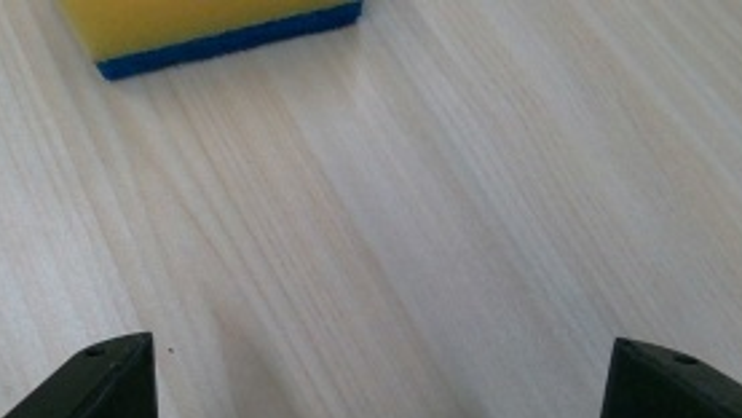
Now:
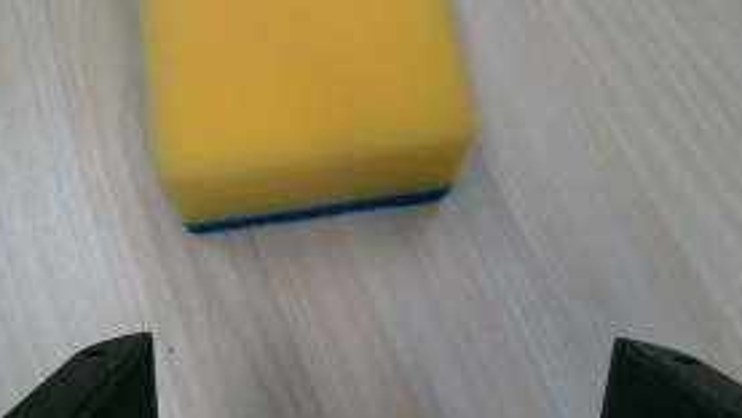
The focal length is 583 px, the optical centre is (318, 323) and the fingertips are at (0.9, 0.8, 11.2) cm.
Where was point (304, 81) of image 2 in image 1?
out of view
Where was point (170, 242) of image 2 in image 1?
[85, 92]
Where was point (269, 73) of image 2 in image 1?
out of view
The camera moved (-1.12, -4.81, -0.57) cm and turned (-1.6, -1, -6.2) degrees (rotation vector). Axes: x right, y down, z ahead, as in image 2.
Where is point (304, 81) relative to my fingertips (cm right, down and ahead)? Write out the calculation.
Same point in image 1: out of view, so can't triangulate
Depth by eye ≈ 12.4 cm
Right of the camera = (x − centre x) × depth ÷ focal length = (304 − 318) × 12.4 ÷ 583 = -0.3 cm
Down from the camera = (y − centre y) × depth ÷ focal length = (81 − 323) × 12.4 ÷ 583 = -5.1 cm
From the fingertips = (right, down, depth) − fingertips = (-0.3, -5.1, 12.4) − (0.9, 0.8, 11.2) = (-1.2, -5.9, 1.2) cm
If I closed now, would that point be between the fingertips? no
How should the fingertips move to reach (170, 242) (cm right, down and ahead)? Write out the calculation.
Same point in image 1: (85, 92)
Lens distortion: small
With the camera's turn undone = (85, 92) rotated by (1.6, 1, 6.2) degrees = (121, 51)
Parallax in y = 51 − 242 = -191 px
Pixels from centre = 51 − 323 = -272 px
Depth = (focal length × move down − pixels from centre × move ahead) ÷ parallax = (583 × (-4.81) − (-272) × (-0.57)) ÷ (-191) = (-2804.23 − 155.04) ÷ (-191) = -2959.27 ÷ (-191) = 15.5 cm
Right of the camera = (x − centre x) × depth ÷ focal length = (170 − 318) × 15.5 ÷ 583 = -3.9 cm
Down from the camera = (y − centre y) × depth ÷ focal length = (242 − 323) × 15.5 ÷ 583 = -2.2 cm
From the fingertips = (right, down, depth) − fingertips = (-3.9, -2.2, 15.5) − (0.9, 0.8, 11.2) = (-4.8, -3.0, 4.3) cm
If I closed now, would that point be between the fingertips? no
